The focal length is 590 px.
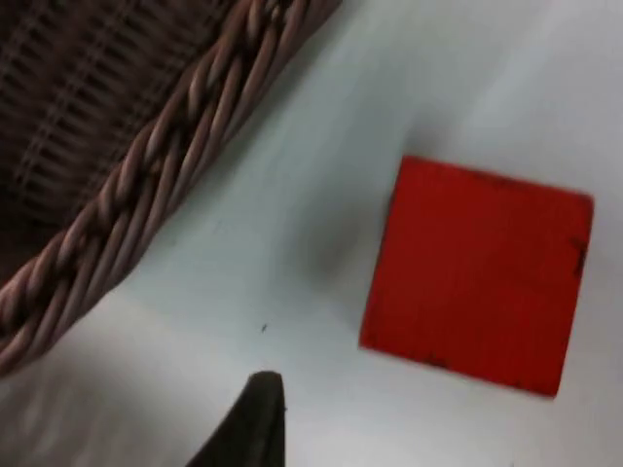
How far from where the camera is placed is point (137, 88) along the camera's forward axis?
191 mm

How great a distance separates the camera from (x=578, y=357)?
187 mm

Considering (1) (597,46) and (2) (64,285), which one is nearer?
(2) (64,285)

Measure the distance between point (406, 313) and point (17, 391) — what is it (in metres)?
0.138

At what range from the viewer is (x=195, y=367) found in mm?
197

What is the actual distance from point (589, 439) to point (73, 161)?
183 mm

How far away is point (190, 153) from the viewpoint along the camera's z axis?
0.137 meters

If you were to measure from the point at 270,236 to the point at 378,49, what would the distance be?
74 millimetres

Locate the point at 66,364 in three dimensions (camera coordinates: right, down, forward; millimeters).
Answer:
(-82, 38, 201)

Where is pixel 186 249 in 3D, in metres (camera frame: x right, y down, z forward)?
(-0.042, 0.000, 0.202)

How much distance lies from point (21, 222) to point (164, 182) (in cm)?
8.3

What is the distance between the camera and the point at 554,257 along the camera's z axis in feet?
0.469

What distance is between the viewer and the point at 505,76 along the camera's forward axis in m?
0.200

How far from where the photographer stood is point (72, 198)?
0.626 feet

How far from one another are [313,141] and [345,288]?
5.1 cm

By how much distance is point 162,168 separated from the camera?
0.451 feet

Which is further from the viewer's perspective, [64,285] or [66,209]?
[66,209]

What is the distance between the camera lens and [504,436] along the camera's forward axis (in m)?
0.186

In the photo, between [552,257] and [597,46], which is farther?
[597,46]

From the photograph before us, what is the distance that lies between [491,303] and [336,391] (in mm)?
69

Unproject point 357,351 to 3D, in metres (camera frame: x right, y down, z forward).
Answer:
(0.016, 0.033, 0.193)
